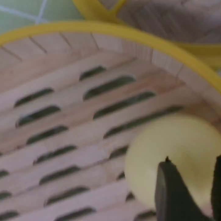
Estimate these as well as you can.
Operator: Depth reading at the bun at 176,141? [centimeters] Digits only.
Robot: 14.2
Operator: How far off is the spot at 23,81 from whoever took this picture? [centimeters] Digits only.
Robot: 18.3
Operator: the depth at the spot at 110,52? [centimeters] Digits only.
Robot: 17.9
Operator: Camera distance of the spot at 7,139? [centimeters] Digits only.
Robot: 18.3
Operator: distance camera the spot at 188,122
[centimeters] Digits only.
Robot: 14.6
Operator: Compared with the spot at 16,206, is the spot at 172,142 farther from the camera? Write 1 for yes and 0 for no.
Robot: 0
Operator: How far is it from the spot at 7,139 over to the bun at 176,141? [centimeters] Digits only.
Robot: 11.0
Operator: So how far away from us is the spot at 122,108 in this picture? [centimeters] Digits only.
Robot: 17.9
